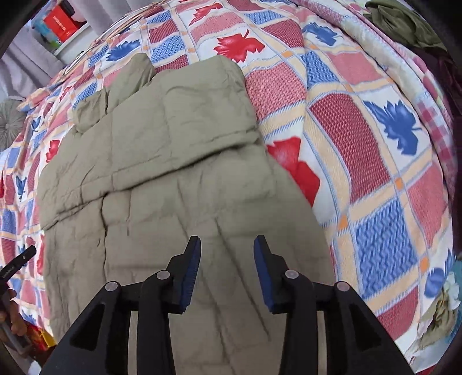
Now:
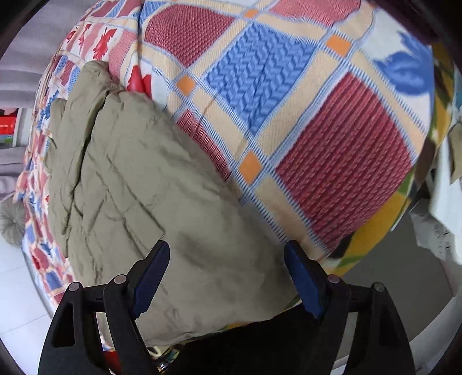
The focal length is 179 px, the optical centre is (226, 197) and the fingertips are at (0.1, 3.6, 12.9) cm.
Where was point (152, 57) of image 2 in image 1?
[323, 151]
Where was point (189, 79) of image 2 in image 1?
[345, 216]
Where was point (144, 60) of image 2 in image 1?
[309, 142]
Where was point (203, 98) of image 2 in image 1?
[348, 246]
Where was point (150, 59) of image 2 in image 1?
[318, 150]
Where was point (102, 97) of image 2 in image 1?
[248, 140]
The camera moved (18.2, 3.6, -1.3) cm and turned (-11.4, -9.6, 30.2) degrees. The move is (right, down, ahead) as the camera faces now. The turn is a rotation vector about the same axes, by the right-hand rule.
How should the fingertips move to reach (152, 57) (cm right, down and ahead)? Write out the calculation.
In image 1: (323, 151)
Lens distortion: too large to triangulate
Estimated depth ~ 15.4 cm
Right of the camera ~ -9.1 cm
Down from the camera ~ -17.2 cm
From the fingertips = (right, down, depth) - fingertips = (-9.1, -17.2, 15.4) - (0.1, 3.6, 12.9) = (-9.2, -20.8, 2.5) cm
Is that point where the fingertips would close? no
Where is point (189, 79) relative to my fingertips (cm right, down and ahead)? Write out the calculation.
In image 1: (345, 216)
Lens distortion: too large to triangulate
Estimated depth ~ 15.1 cm
Right of the camera ~ -3.8 cm
Down from the camera ~ -12.1 cm
From the fingertips = (right, down, depth) - fingertips = (-3.8, -12.1, 15.1) - (0.1, 3.6, 12.9) = (-3.9, -15.7, 2.2) cm
Is that point where the fingertips would close? no
